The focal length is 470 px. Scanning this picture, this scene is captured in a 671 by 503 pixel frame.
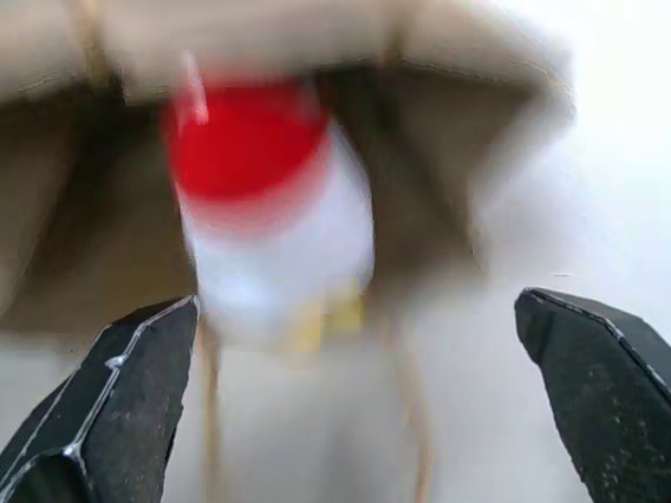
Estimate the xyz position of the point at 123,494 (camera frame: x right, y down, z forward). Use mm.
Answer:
(-29, 34, 62)

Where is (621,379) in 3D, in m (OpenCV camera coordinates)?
(0.042, 0.019, 0.070)

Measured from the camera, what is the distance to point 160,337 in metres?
0.08

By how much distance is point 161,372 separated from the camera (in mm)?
78

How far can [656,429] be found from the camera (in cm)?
6.3

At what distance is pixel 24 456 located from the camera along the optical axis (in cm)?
5.3

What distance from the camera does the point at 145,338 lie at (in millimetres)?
72

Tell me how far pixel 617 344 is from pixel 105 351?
0.250ft

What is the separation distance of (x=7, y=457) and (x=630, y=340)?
8.5 cm

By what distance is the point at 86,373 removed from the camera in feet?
0.21

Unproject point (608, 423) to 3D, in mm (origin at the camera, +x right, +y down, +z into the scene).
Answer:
(42, 27, 73)

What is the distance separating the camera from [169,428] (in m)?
0.08

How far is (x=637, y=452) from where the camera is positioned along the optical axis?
0.218ft

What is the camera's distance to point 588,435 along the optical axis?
0.08 metres

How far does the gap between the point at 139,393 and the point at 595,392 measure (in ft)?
0.24

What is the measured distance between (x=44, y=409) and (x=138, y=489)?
0.02m
